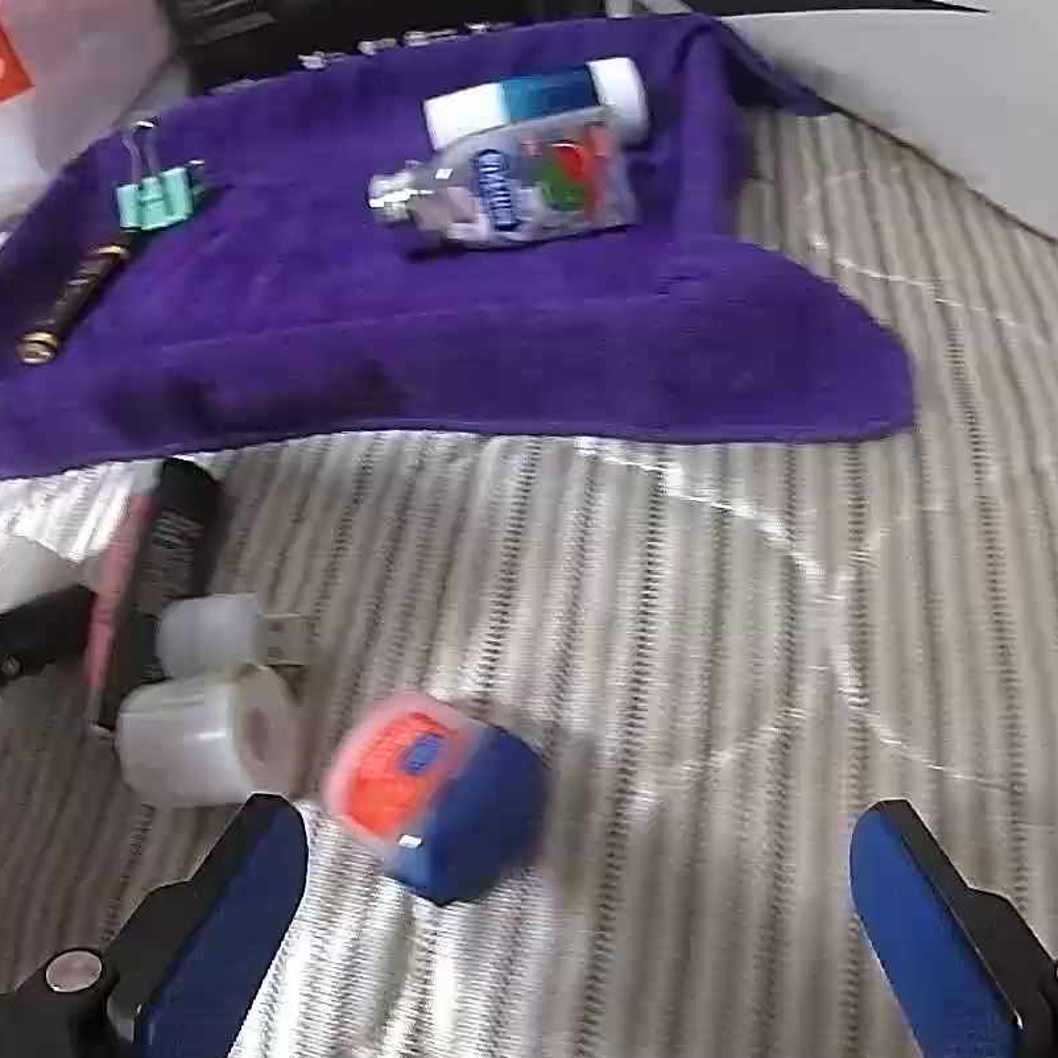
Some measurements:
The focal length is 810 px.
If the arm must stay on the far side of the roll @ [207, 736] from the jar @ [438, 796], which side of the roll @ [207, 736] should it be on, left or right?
left

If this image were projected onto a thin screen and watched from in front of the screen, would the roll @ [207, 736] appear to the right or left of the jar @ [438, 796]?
left

